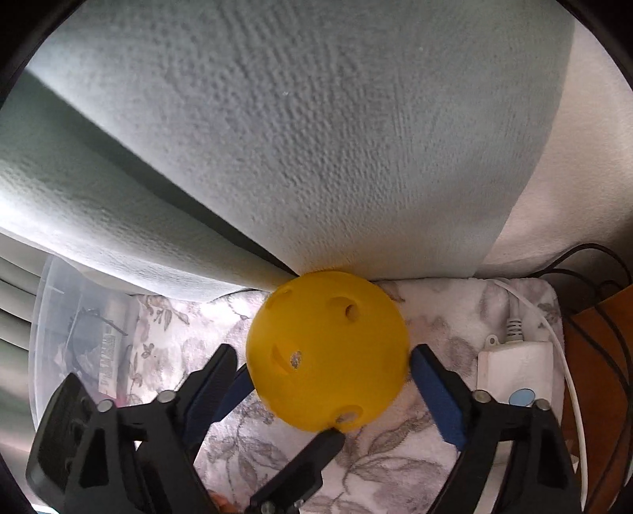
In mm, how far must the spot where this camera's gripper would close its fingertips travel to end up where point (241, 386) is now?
80

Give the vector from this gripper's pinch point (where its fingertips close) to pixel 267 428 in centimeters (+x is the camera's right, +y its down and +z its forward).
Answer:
(-4.8, 9.5, 5.1)

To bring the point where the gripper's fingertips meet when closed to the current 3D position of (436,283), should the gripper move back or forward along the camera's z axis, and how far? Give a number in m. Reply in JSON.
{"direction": "forward", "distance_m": 0.044}

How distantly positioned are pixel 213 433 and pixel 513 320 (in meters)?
0.290

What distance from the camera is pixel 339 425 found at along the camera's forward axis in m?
0.108

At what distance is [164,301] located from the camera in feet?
0.925

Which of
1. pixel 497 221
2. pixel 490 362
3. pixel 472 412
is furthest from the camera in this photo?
pixel 490 362

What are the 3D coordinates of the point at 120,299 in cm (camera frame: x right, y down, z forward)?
(-28.5, 3.1, 25.8)

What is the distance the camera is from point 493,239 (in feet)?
0.349

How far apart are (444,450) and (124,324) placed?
405 millimetres

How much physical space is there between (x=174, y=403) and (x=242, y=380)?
0.100 meters

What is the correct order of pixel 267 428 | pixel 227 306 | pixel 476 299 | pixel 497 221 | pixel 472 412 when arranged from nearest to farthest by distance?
pixel 472 412
pixel 497 221
pixel 476 299
pixel 267 428
pixel 227 306

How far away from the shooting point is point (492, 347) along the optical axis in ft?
0.439

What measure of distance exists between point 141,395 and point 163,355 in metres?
0.090

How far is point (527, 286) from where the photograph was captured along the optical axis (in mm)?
143

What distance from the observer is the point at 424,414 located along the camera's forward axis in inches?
5.69

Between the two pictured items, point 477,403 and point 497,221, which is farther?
point 497,221

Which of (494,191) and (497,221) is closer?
(494,191)

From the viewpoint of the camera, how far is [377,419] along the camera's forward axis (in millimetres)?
155

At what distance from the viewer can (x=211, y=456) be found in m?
0.185

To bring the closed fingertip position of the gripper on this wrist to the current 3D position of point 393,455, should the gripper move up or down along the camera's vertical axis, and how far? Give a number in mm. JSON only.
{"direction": "down", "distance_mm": 96}

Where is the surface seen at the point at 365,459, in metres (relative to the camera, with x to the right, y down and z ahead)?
(0.034, 0.139, 0.145)

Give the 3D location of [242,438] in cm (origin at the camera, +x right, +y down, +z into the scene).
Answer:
(-7.3, 15.1, 18.3)

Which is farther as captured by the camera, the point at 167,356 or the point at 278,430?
the point at 167,356

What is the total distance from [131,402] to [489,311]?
1.525 ft

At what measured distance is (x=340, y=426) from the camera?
0.108 meters

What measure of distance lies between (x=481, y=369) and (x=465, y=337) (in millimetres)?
29
